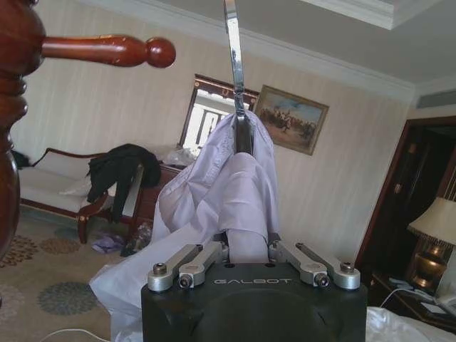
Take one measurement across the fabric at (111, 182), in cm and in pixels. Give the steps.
Actual size ≈ 69.4 cm
Edges: (92, 202), (146, 150)
Apparent size = sqrt((146 - 92)^2 + (202 - 150)^2) = 75 px
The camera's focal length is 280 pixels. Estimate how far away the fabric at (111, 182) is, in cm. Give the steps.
Distance = focal length * actual size / apparent size = 280 * 69.4 / 75 = 259.1 cm
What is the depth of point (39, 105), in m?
3.159
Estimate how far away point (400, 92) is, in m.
3.302
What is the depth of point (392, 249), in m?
3.346
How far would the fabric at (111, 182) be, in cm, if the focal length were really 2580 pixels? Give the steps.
Distance = focal length * actual size / apparent size = 2580 * 69.4 / 75 = 2387.4 cm
